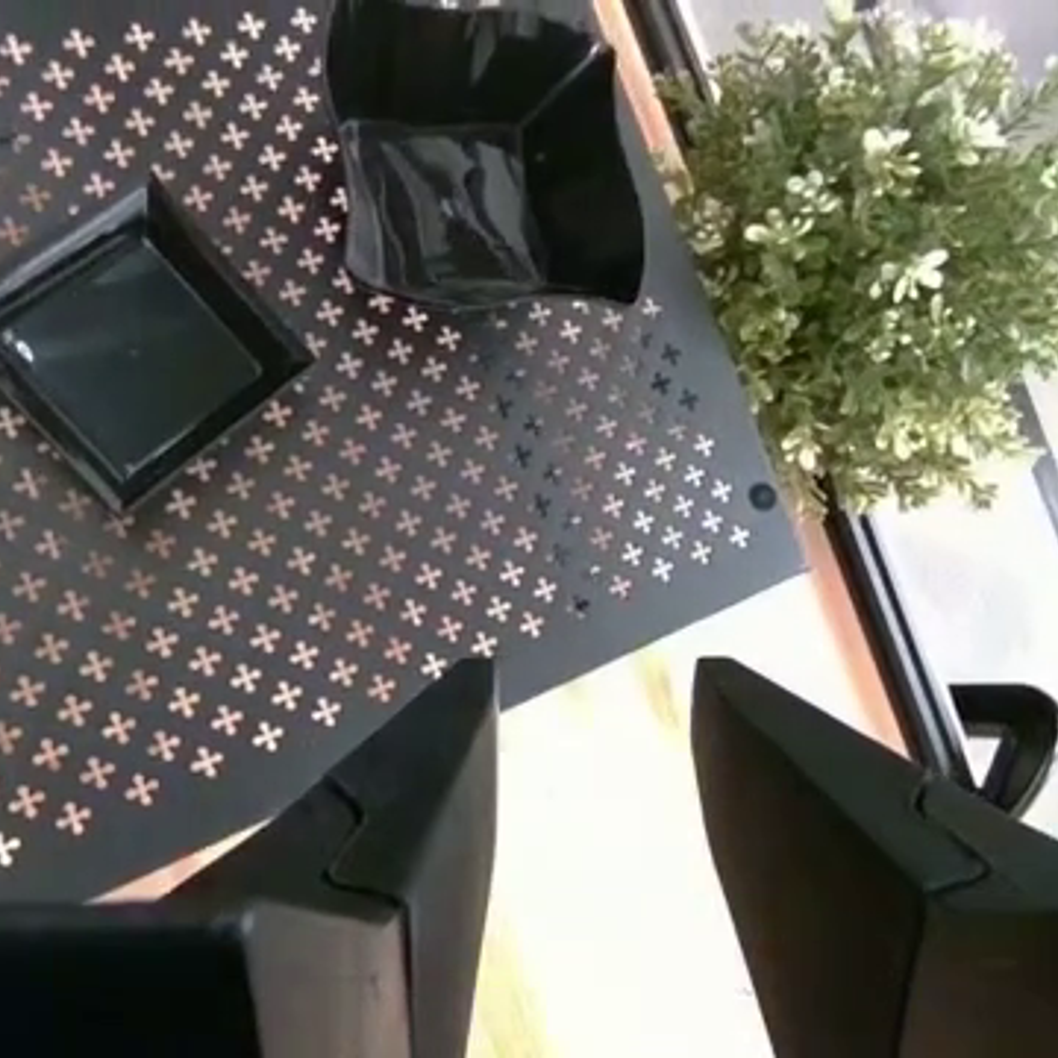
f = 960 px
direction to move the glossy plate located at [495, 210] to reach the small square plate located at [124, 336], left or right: left
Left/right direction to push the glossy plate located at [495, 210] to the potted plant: right.
